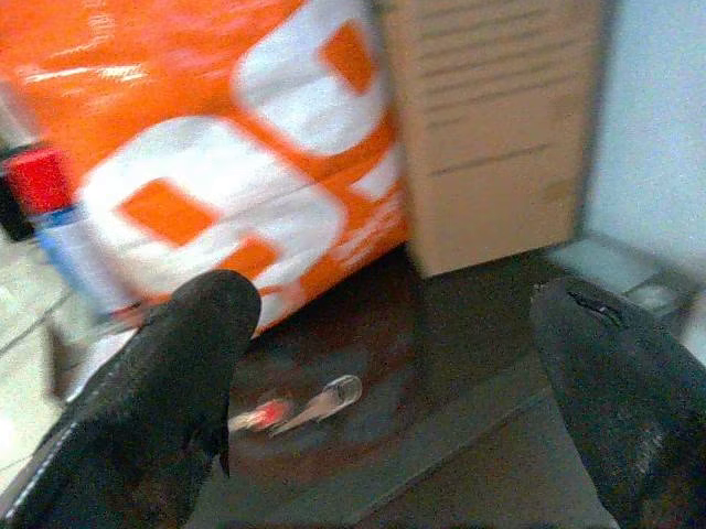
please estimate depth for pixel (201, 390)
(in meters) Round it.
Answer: 0.07 m
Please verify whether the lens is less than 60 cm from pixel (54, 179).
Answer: Yes
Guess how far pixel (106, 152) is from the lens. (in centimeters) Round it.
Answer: 32 cm
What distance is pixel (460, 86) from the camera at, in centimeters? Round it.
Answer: 36 cm
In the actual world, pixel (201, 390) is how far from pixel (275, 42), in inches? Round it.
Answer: 12 in
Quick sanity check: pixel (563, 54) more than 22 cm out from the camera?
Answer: Yes
